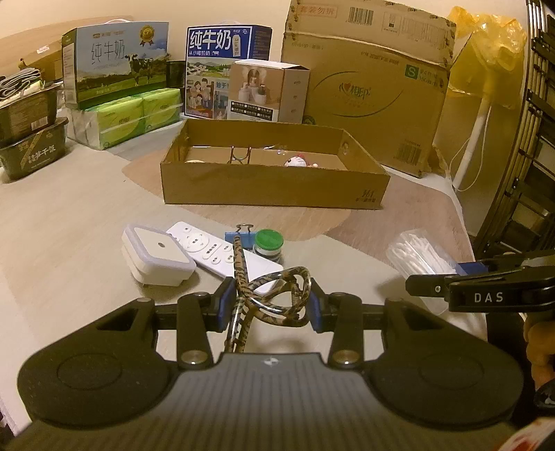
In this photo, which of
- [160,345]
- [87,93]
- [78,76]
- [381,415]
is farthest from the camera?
[87,93]

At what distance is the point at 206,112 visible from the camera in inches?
26.63

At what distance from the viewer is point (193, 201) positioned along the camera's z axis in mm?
354

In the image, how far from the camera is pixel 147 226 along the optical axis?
0.309 m

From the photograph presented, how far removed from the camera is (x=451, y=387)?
4.0cm

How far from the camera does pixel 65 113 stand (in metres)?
0.478

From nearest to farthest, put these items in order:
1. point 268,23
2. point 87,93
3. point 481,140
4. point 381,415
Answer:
1. point 381,415
2. point 87,93
3. point 481,140
4. point 268,23

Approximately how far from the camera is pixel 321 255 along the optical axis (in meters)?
0.308

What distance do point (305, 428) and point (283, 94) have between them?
1.750 ft

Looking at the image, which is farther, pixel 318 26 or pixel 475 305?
pixel 318 26

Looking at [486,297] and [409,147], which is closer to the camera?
[486,297]

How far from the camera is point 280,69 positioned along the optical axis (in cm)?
44.5

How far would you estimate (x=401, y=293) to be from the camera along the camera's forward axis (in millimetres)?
267

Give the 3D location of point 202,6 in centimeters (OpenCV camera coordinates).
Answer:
(-39.3, -122.1, 106.8)

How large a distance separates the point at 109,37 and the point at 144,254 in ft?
1.827

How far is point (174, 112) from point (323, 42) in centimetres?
42.9

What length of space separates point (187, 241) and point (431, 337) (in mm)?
262

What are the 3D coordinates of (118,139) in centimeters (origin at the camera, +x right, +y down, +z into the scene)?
(-35.3, -18.6, 50.4)

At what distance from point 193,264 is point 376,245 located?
241mm

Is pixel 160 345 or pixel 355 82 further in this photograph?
pixel 355 82

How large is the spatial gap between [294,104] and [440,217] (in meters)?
0.391

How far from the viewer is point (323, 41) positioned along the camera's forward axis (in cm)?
48.8

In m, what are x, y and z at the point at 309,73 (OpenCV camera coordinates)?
(0.092, -0.347, 0.541)
